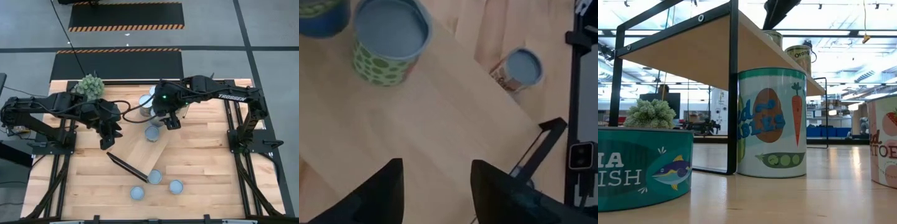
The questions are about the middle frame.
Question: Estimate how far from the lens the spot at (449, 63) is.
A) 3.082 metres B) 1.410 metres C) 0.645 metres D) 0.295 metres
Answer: D) 0.295 metres

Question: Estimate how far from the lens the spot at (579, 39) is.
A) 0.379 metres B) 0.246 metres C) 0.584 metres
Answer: C) 0.584 metres

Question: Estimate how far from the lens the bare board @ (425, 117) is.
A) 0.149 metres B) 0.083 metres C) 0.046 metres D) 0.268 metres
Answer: D) 0.268 metres

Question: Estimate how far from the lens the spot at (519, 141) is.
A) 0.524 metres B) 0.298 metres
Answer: B) 0.298 metres

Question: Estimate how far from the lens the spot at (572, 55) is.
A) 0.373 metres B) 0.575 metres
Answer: B) 0.575 metres

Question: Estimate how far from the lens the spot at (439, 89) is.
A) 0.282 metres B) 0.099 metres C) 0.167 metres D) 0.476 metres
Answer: A) 0.282 metres

